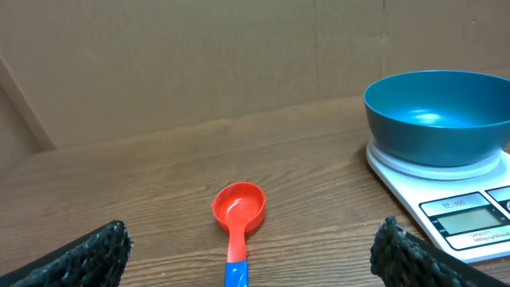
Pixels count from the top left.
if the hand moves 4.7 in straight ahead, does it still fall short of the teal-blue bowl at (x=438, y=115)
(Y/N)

Y

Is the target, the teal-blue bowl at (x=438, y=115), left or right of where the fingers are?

Right

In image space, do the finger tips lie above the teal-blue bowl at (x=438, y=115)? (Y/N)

N

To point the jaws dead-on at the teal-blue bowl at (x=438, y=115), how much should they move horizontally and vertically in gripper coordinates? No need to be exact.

Right 0.26 m, down 0.05 m

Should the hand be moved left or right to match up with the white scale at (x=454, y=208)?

Right

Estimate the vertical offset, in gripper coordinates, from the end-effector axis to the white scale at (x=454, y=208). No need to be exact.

Down 0.10 m

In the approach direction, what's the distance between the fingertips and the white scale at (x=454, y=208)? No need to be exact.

0.14 m

